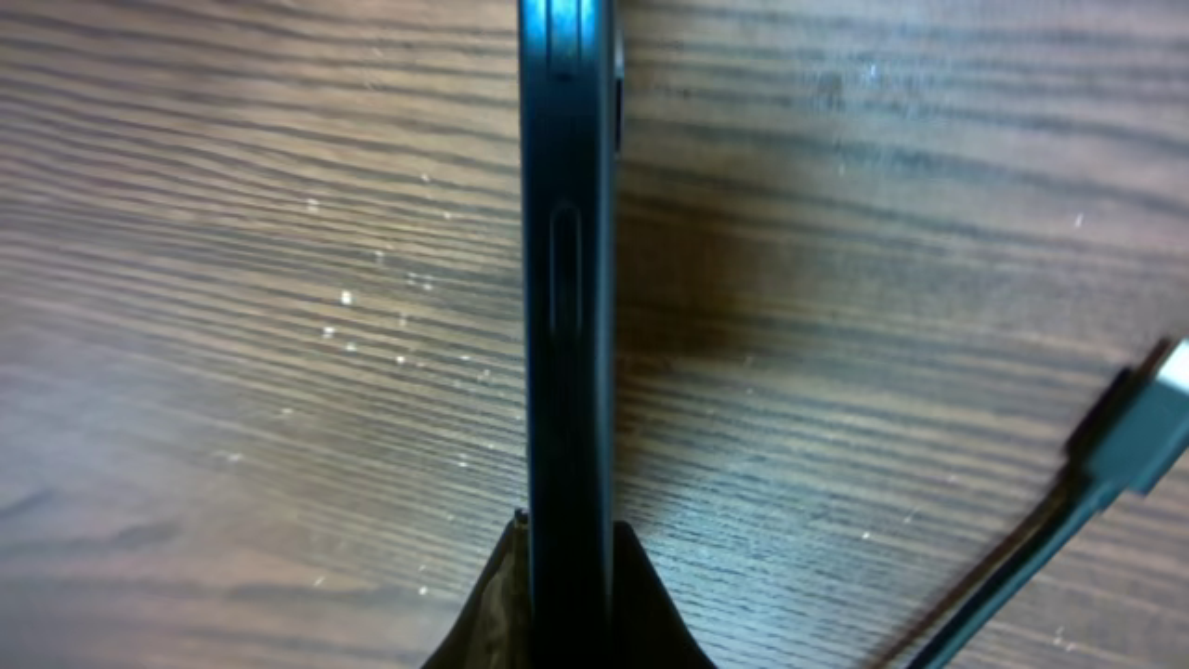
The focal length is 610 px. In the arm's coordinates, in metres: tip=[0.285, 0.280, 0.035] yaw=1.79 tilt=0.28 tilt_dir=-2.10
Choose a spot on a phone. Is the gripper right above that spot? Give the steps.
Phone: at (571, 84)
Spot straight below the gripper: (629, 442)
Offset right in the image ~ 0.005 m (measured parallel to the ground, though from here the point appears left of the landing spot)
Offset up in the image ~ 0.064 m
Image right, in the arm's axes = (cos(yaw), sin(yaw)) = (cos(1.79), sin(1.79)) = (-0.217, 0.976)
Image up, in the arm's axes = (-sin(yaw), cos(yaw)) = (-0.976, -0.217)
Move = offset right * image right + offset up * image up = 0.005 * (-0.217, 0.976) + 0.064 * (-0.976, -0.217) = (-0.064, -0.009) m
New position = tip + move = (0.285, 0.280) + (-0.064, -0.009) = (0.221, 0.271) m
Distance to move = sqrt((-0.064)**2 + (-0.009)**2) = 0.065 m
Lined up (within 0.02 m)? 0.065 >= 0.02, so no
